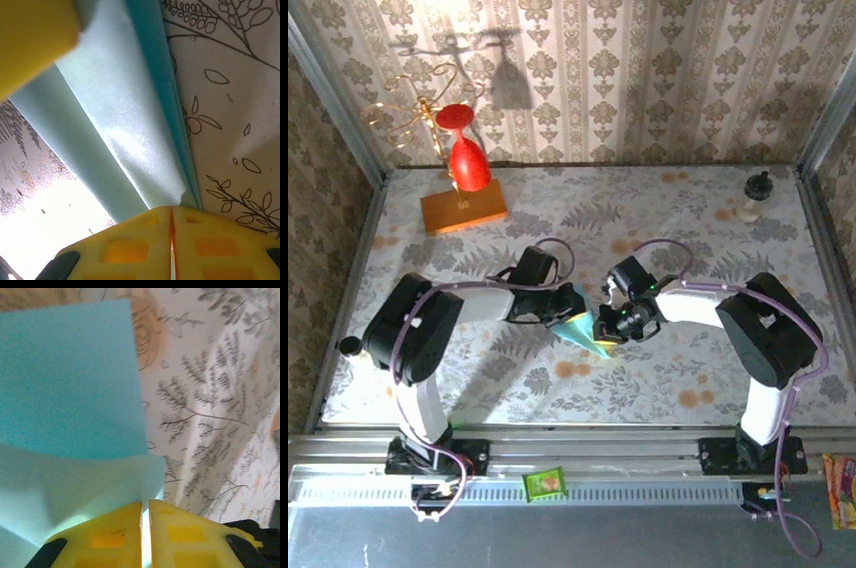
| gap fingertips the paper at pixel (x=117, y=105) | 4.3 cm |
